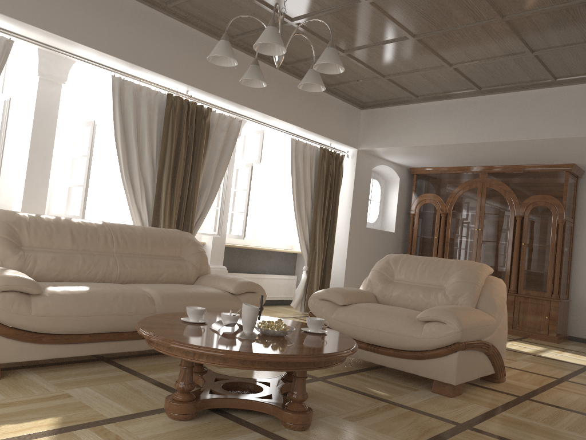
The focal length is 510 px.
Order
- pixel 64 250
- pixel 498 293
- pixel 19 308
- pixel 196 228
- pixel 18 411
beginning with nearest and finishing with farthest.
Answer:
pixel 18 411
pixel 19 308
pixel 64 250
pixel 498 293
pixel 196 228

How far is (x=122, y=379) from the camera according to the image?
290 cm

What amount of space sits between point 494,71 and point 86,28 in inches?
156

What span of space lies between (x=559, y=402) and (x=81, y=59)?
451 centimetres

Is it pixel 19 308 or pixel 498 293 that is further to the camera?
pixel 498 293

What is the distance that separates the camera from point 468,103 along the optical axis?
6064 mm

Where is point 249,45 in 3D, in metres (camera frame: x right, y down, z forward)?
(-0.46, -1.82, 5.30)

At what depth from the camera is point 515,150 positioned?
20.2 ft

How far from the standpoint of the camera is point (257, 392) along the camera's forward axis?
2.75 m

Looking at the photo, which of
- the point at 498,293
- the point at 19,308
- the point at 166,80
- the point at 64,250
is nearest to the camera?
the point at 19,308

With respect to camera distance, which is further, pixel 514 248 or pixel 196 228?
pixel 514 248

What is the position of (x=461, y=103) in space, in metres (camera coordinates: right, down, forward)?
(2.04, -1.40, 6.13)

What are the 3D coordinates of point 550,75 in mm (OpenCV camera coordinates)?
(2643, -1479, 5215)

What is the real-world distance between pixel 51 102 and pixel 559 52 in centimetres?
463

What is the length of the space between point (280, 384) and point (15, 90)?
3.66 m

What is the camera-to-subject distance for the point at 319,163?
261 inches

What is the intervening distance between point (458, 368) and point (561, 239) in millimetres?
4094

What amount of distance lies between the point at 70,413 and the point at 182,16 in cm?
368

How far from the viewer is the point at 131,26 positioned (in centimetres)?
443

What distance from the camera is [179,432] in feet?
7.28

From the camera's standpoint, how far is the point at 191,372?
7.92ft

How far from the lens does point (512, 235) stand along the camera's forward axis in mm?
6956
